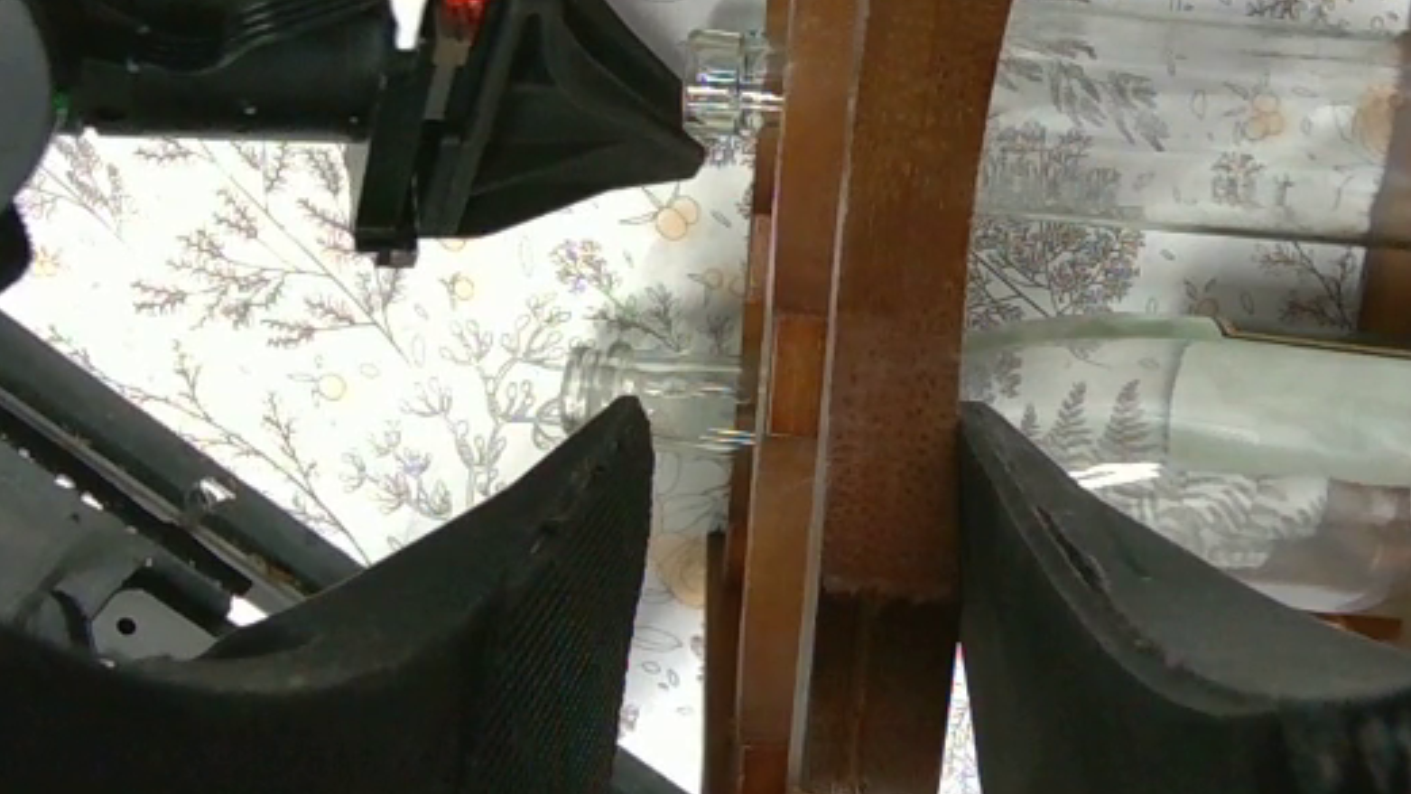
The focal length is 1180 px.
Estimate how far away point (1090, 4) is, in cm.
37.3
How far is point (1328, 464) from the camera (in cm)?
35.8
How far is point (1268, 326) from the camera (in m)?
0.400
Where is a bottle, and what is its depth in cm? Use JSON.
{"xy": [1179, 126], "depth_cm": 38.0}
